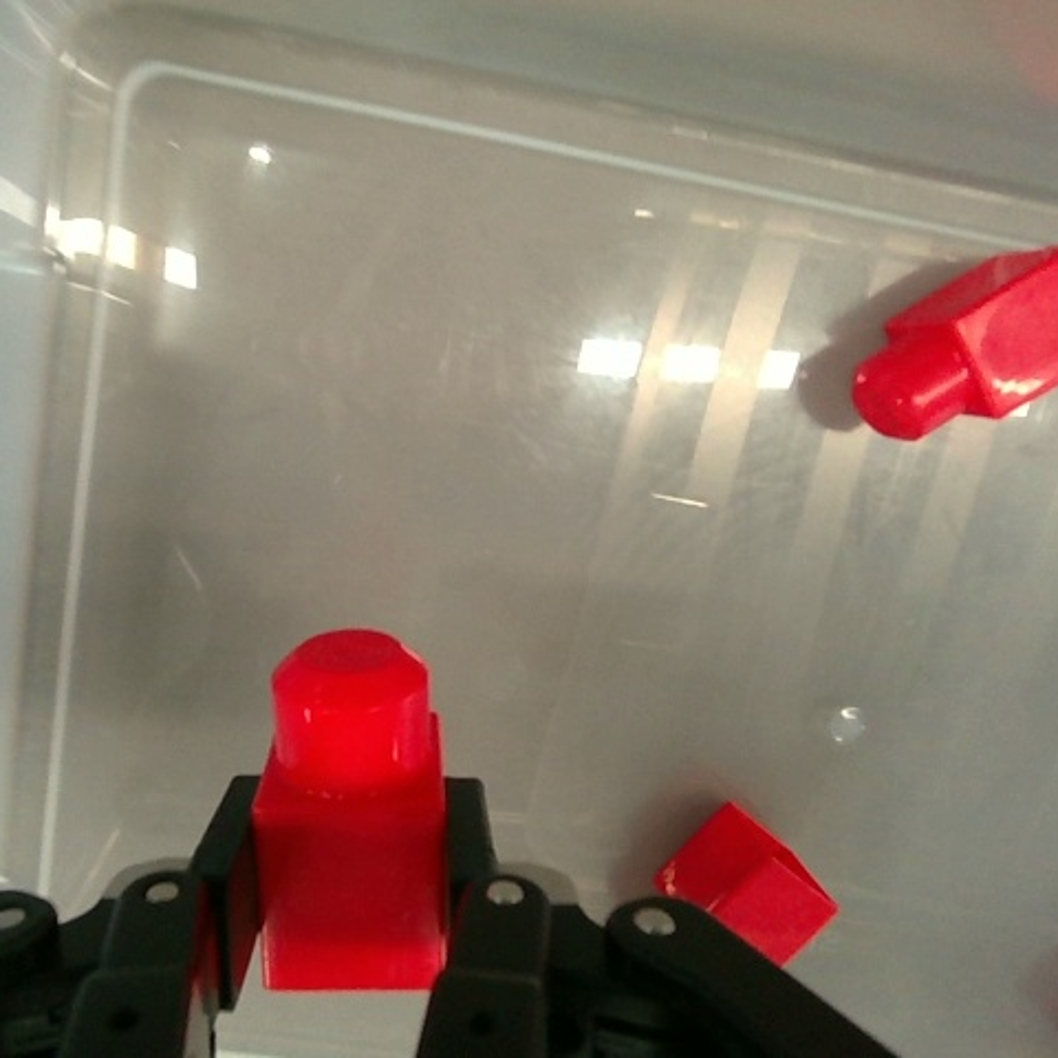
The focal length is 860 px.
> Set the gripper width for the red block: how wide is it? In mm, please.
~31mm
